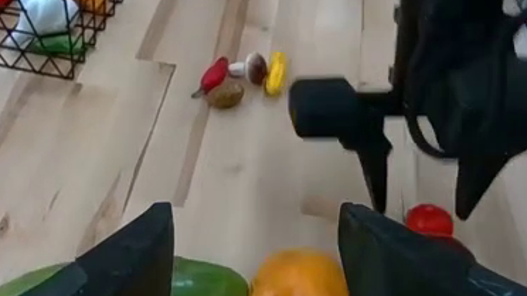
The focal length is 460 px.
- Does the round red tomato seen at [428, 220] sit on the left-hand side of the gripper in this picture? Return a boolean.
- false
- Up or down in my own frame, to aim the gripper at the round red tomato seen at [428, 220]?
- down
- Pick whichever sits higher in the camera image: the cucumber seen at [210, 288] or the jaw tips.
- the jaw tips
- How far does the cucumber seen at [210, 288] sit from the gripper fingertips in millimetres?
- around 185 millimeters
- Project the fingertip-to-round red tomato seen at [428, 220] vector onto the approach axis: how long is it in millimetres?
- around 186 millimeters
